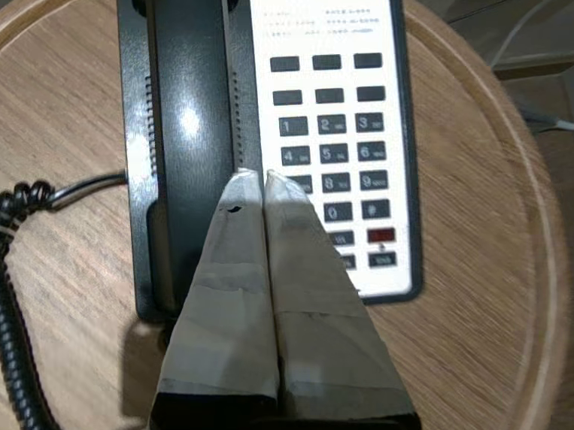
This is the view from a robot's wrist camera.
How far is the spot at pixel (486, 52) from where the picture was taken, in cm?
Close to 92.8 centimeters.
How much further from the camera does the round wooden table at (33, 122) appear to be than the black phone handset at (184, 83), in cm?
I'd say 6.1 centimeters.
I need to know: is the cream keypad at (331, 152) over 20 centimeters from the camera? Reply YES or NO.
YES
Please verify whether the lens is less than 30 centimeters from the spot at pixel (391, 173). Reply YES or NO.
YES
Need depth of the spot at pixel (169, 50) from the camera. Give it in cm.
20.9 centimeters from the camera.
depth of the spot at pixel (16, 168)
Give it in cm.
It's about 26.3 centimeters away.
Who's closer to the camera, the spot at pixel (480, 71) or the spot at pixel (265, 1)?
The spot at pixel (265, 1).
